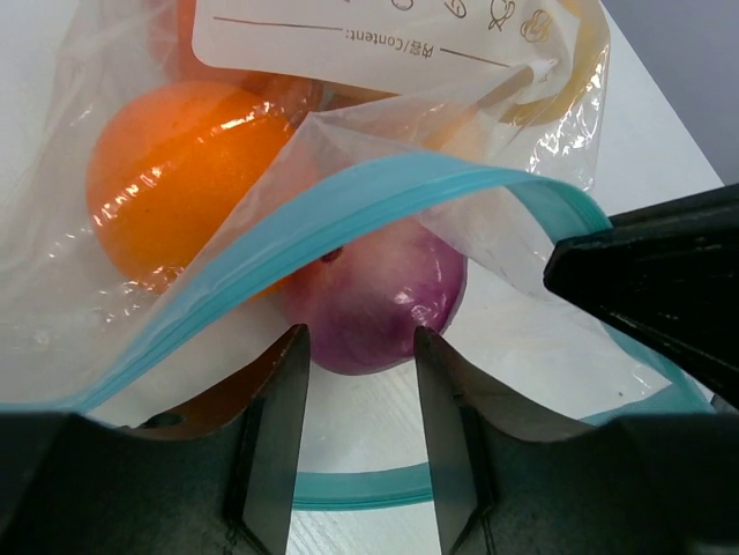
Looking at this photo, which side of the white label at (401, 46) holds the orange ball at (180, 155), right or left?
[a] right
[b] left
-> b
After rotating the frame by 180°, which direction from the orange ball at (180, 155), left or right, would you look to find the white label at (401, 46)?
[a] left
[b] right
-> a
